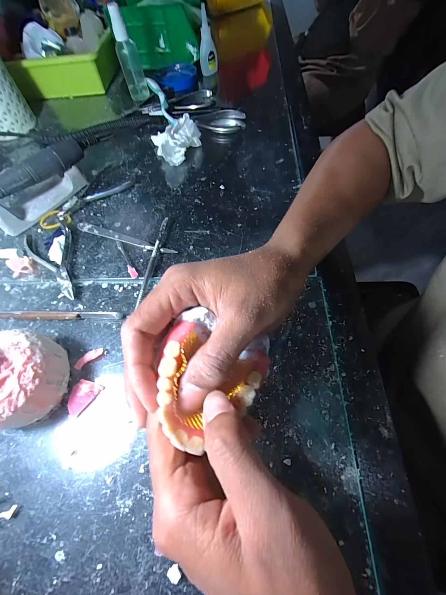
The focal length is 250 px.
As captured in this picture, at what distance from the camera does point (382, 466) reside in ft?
0.587

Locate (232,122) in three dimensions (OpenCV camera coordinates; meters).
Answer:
(0.016, -0.285, 0.406)

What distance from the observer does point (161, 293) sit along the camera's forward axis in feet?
0.468

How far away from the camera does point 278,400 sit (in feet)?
0.664

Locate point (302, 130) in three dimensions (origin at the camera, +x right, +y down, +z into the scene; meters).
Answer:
(0.120, -0.251, 0.374)

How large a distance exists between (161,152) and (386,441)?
39.5 centimetres

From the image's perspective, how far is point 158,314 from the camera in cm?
14.1

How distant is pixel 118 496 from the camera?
18.1cm

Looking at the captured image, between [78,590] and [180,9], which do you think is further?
[180,9]

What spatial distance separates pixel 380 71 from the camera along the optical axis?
0.795m

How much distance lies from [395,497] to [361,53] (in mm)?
1188

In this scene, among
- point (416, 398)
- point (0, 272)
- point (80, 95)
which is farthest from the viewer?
point (80, 95)

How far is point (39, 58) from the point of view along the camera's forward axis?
42.9 cm

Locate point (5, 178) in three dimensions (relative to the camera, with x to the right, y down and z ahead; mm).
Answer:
(-254, -139, 291)

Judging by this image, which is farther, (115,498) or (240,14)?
(240,14)

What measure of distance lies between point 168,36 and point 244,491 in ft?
2.264

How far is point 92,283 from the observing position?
0.896 ft

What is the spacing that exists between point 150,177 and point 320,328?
11.90 inches

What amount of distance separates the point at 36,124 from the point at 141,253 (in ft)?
1.250

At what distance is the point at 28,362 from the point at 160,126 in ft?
1.283

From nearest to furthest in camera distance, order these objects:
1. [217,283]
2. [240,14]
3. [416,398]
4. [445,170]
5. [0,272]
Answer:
[217,283], [445,170], [416,398], [0,272], [240,14]

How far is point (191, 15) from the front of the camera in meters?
0.456

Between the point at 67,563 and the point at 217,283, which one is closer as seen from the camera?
the point at 217,283
